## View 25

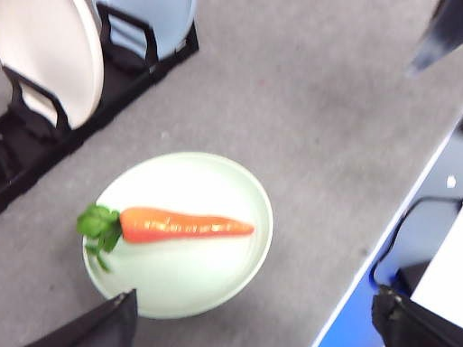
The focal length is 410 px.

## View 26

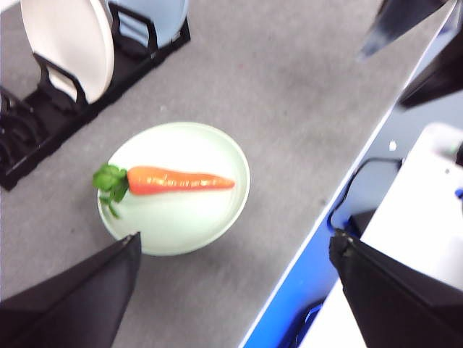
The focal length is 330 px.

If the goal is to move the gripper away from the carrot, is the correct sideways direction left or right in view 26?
right
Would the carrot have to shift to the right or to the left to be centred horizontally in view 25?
right
